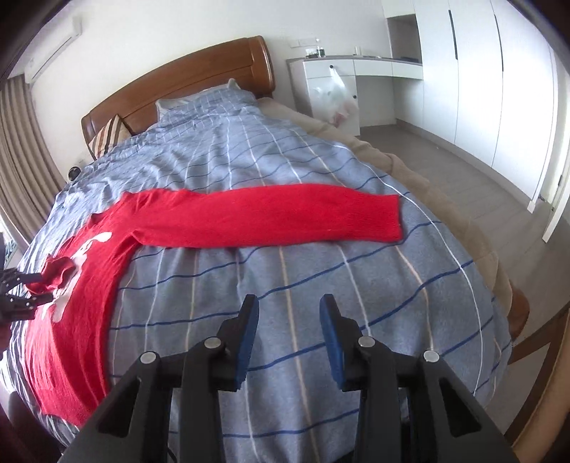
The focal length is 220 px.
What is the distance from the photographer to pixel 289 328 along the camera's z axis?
0.476 ft

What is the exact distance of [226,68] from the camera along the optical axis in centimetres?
124.9

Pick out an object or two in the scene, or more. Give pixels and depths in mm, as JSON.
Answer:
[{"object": "wooden headboard", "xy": [185, 78], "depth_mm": 1202}, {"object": "blue-grey striped bedspread", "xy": [320, 284], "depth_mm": 161}, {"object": "beige blanket", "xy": [445, 199], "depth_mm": 259}, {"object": "hanging plastic bag", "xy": [338, 95], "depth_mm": 1292}]

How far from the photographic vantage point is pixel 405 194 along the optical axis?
20.9cm

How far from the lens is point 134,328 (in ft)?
0.54

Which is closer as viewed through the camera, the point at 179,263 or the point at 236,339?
the point at 236,339

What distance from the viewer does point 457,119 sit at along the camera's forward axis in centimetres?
113.5

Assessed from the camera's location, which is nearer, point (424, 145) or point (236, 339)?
point (236, 339)

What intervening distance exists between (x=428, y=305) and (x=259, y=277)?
0.444 ft

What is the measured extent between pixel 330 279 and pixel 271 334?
59mm

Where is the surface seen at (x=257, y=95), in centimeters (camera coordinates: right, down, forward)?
(-24.6, -119.0, 145.1)

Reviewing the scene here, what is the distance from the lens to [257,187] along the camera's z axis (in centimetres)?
28.0

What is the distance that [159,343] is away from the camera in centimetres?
15.5

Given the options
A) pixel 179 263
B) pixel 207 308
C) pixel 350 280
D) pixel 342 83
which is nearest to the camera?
pixel 350 280

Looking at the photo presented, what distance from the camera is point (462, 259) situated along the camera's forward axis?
5.58 inches

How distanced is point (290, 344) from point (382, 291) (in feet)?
0.24

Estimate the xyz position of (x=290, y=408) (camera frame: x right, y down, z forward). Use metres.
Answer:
(0.001, 0.105, 0.113)

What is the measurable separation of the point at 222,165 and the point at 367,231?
30.4 centimetres
